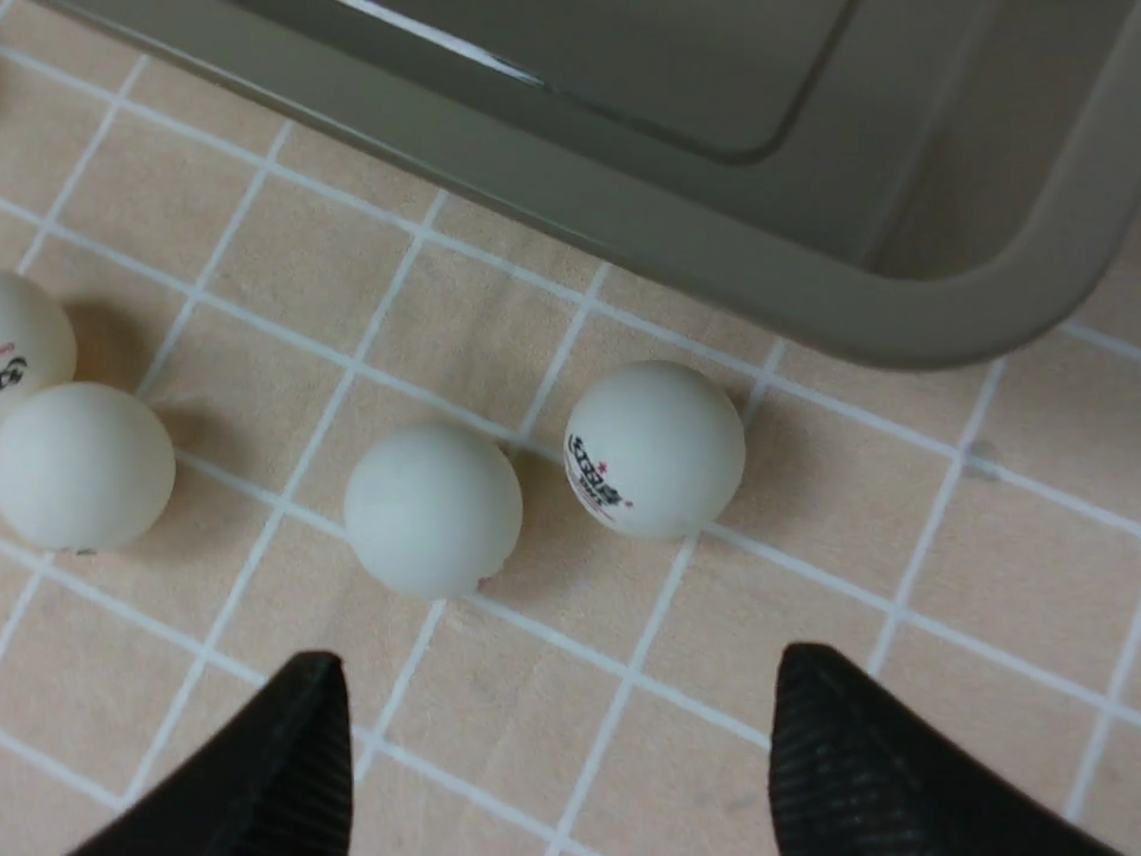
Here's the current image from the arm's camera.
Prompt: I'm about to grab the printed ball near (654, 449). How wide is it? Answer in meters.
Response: 0.039m, roughly.

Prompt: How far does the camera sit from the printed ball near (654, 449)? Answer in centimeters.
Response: I'd say 22.2cm.

